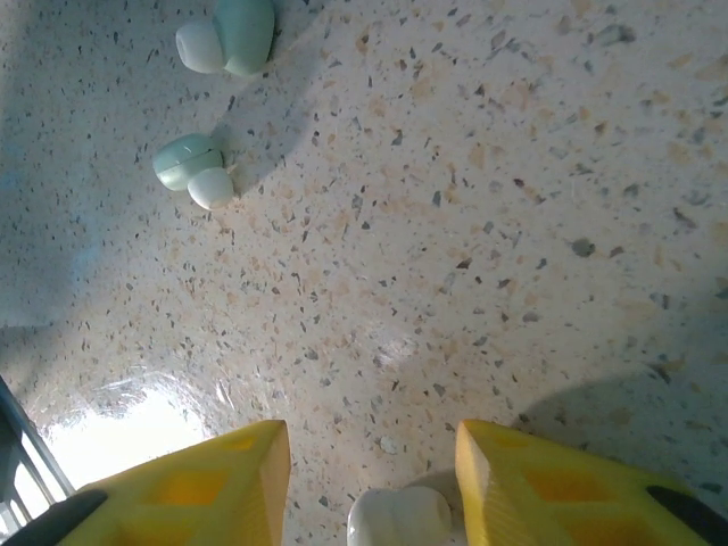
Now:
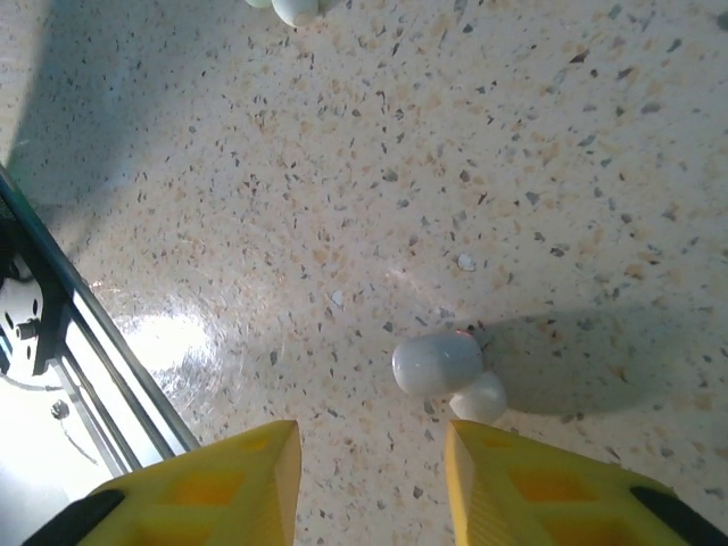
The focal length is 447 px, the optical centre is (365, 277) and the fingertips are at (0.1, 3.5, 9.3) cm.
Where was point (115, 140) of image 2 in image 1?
[58, 287]
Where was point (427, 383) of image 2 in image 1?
out of view
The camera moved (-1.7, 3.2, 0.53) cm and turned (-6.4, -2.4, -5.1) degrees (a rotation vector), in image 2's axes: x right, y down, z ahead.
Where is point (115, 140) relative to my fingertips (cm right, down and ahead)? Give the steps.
Same point in image 1: (58, 287)
Lens distortion: small
With the camera's turn undone = (58, 287) rotated by (6.4, 2.4, 5.1) degrees = (85, 211)
Disparity in y = 211 − 140 = 71 px
Pixels from centre = 211 − 277 = -66 px
Depth = (focal length × move down − pixels from centre × move ahead) ÷ disparity = (447 × 3.2 − (-66) × 0.53) ÷ 71 = (1430.4 − (-34.98)) ÷ 71 = 1465.38 ÷ 71 = 20.6 cm
Right of the camera ≈ -11.7 cm
Down from the camera ≈ -6.4 cm
Offset = (right, down, depth) − fingertips = (-11.7, -6.4, 20.6) − (0.1, 3.5, 9.3) = (-11.8, -9.9, 11.3) cm
Between the fingers? no
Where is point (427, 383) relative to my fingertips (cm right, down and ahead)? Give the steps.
Same point in image 1: out of view, so can't triangulate
Depth ≈ 9.8 cm
Right of the camera = (x − centre x) × depth ÷ focal length = (427 − 365) × 9.8 ÷ 447 = 1.4 cm
Down from the camera = (y − centre y) × depth ÷ focal length = (383 − 277) × 9.8 ÷ 447 = 2.3 cm
Offset = (right, down, depth) − fingertips = (1.4, 2.3, 9.8) − (0.1, 3.5, 9.3) = (1.3, -1.2, 0.5) cm
Between the fingers? maybe
